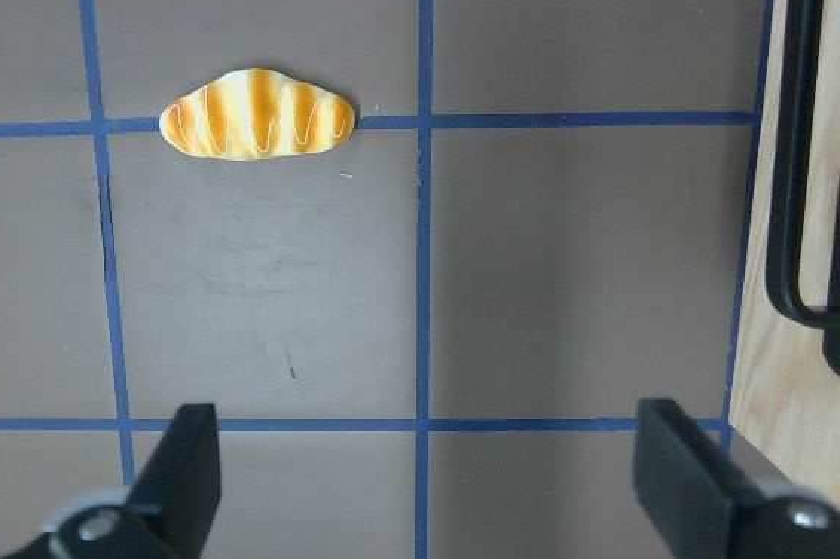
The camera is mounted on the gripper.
how wide would u say the bread roll at column 257, row 113 is
Answer in inches. Format: JSON Answer: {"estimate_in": 2.4}
How long does the bread roll at column 257, row 113 measure from end to end (inches)? Format: JSON Answer: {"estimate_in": 5.3}
How long would a straight line from the bread roll at column 257, row 113 to the brown table at column 796, row 396 be (inches)? Format: JSON Answer: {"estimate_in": 15.5}
